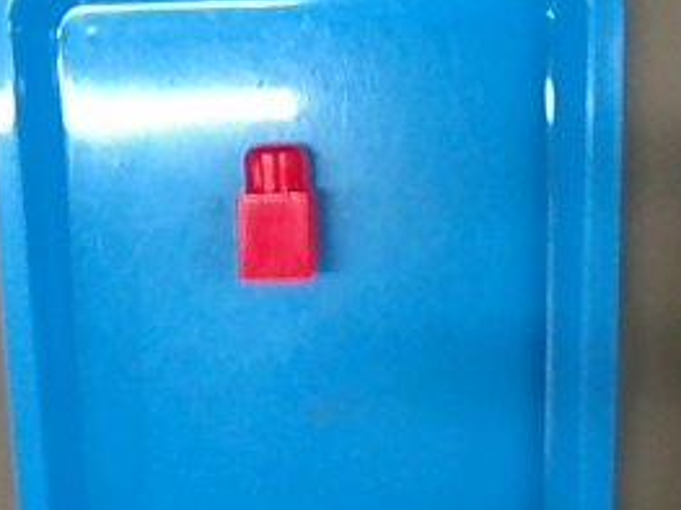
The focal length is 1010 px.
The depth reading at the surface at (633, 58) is 43.3 cm.
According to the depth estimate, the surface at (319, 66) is 44.2 cm from the camera.
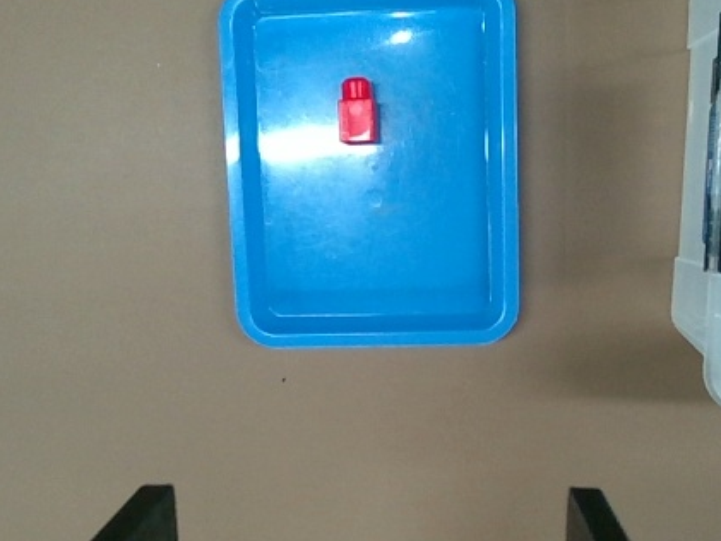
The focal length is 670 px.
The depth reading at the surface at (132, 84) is 65.0 cm.
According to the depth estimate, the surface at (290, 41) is 62.6 cm from the camera.
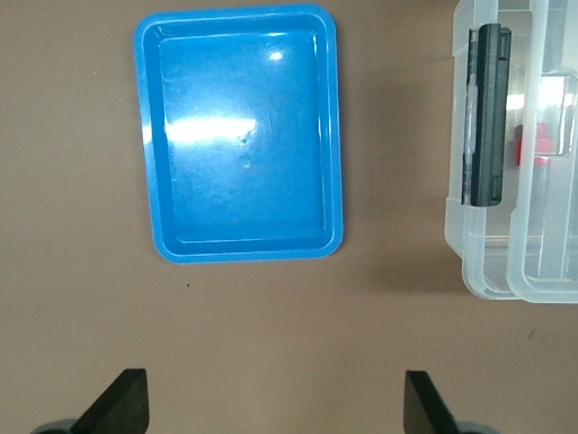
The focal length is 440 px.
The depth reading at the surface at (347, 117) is 60.8 cm.
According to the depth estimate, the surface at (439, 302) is 64.0 cm from the camera.
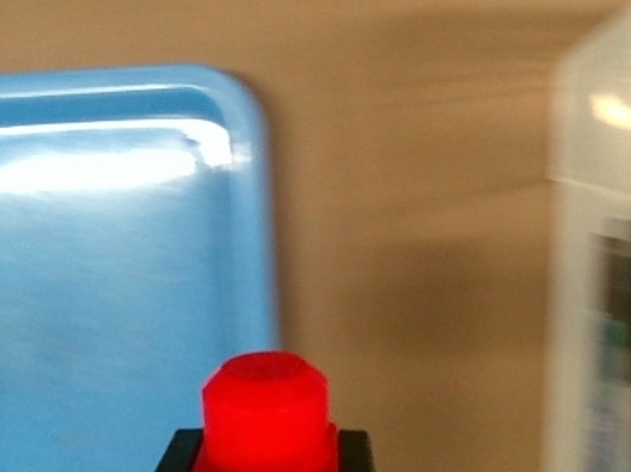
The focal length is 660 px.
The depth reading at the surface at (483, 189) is 36.9 cm.
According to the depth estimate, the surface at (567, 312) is 37.2 cm from the camera.
